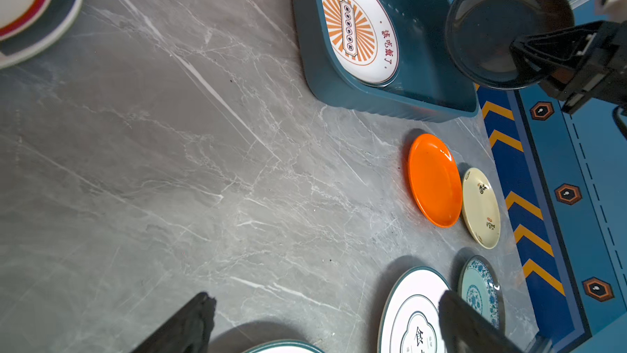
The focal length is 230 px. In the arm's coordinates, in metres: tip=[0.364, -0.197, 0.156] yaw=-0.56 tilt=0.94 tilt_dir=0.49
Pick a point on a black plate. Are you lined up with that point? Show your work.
Black plate: at (510, 4)
Going straight down, the gripper lands at: (230, 278)
Offset right in the image ≈ 0.268 m
Offset up in the image ≈ 0.305 m
Image right, in the arm's axes = (cos(yaw), sin(yaw)) = (cos(-0.56), sin(-0.56)) = (0.847, -0.531)
Image up, in the arm's axes = (-sin(yaw), cos(yaw)) = (0.531, 0.847)
Move = offset right × image right + offset up × image up = 0.268 × (0.847, -0.531) + 0.305 × (0.531, 0.847) = (0.389, 0.116) m
Goal = tip + move = (0.364, -0.197) + (0.389, 0.116) = (0.753, -0.081) m
Length of the move = √(0.389² + 0.116²) = 0.406 m
Lined up (within 0.02 m)? 0.406 ≥ 0.02, so no
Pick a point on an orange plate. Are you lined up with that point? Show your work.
Orange plate: at (431, 167)
Going straight down, the gripper lands at: (230, 278)
Offset right in the image ≈ 0.327 m
Offset up in the image ≈ 0.156 m
Image right, in the arm's axes = (cos(yaw), sin(yaw)) = (cos(-0.56), sin(-0.56)) = (0.847, -0.531)
Image up, in the arm's axes = (-sin(yaw), cos(yaw)) = (0.531, 0.847)
Move = offset right × image right + offset up × image up = 0.327 × (0.847, -0.531) + 0.156 × (0.531, 0.847) = (0.360, -0.042) m
Goal = tip + move = (0.364, -0.197) + (0.360, -0.042) = (0.724, -0.239) m
Length of the move = √(0.360² + (-0.042)²) = 0.362 m
Lined up (within 0.02 m)? 0.362 ≥ 0.02, so no
